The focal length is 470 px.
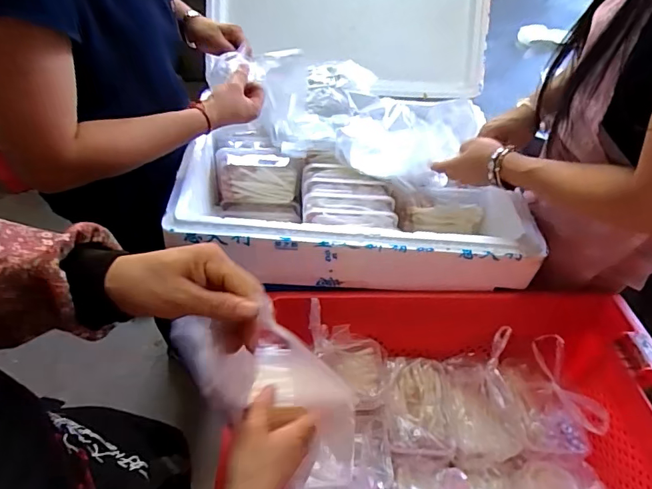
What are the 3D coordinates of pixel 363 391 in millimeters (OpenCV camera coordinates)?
(60, 235, 754)

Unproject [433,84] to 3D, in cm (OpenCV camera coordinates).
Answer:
(23.4, -35.0, 102.9)

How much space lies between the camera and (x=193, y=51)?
0.823 meters

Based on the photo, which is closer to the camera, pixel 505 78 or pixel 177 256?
pixel 177 256

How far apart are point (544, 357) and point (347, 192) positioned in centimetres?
44.0

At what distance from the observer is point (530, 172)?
0.654m

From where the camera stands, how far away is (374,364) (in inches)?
31.23

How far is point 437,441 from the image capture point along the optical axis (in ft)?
2.448

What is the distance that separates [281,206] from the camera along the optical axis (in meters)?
0.959

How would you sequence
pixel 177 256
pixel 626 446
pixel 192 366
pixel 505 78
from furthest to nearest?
pixel 505 78
pixel 626 446
pixel 192 366
pixel 177 256

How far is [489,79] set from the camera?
3.657ft

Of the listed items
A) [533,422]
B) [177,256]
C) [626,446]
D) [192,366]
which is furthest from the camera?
[533,422]

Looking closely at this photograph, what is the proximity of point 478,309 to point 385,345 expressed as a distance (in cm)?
17.3

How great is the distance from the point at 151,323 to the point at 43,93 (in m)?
1.112

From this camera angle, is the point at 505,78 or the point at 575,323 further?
the point at 505,78

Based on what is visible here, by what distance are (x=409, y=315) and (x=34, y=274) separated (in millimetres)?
583

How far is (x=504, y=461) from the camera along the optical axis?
2.516 feet

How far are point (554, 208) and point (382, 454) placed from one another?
0.472 metres

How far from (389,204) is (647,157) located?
421 millimetres

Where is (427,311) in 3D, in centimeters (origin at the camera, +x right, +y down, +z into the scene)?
(16.9, 11.2, 78.9)

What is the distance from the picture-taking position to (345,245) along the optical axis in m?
0.708

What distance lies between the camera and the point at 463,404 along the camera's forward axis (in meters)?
0.807
